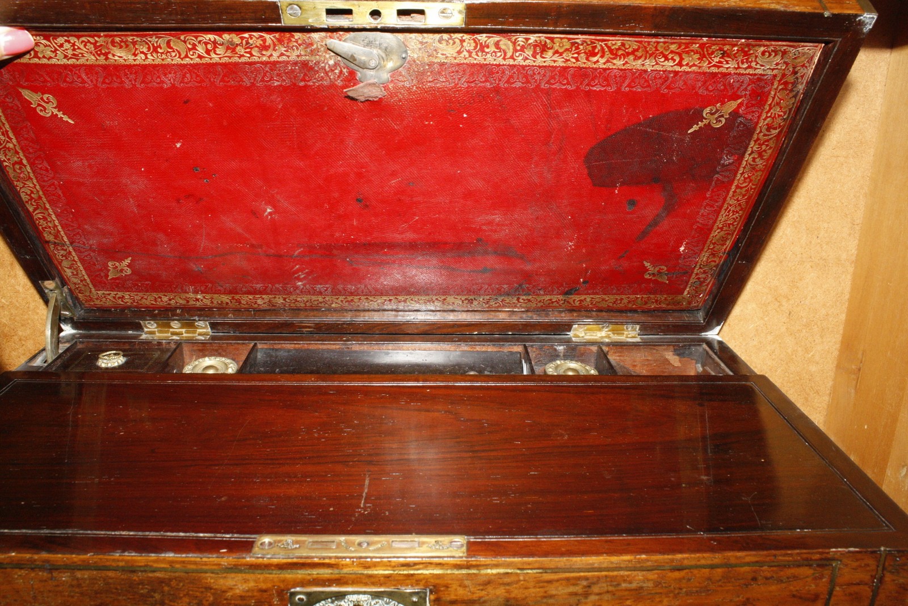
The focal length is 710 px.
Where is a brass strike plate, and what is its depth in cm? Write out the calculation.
Position in the image: (360, 545)
Edges: (252, 547), (465, 545)
Span in the image = √((465 − 252)² + (547 − 545)²) = 213 px
Real span ≈ 9.0 cm
Distance = focal length × real span ÷ span in the image = 710 × 9.0 ÷ 213 = 30.0 cm
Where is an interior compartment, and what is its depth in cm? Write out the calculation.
Position in the image: (387, 359)
Edges: (248, 359), (529, 359)
Span in the image = 529 − 248 = 281 px
Real span ≈ 17.9 cm
Distance = focal length × real span ÷ span in the image = 710 × 17.9 ÷ 281 = 45.2 cm
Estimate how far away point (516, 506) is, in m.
0.322
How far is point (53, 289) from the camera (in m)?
0.411
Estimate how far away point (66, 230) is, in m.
0.391
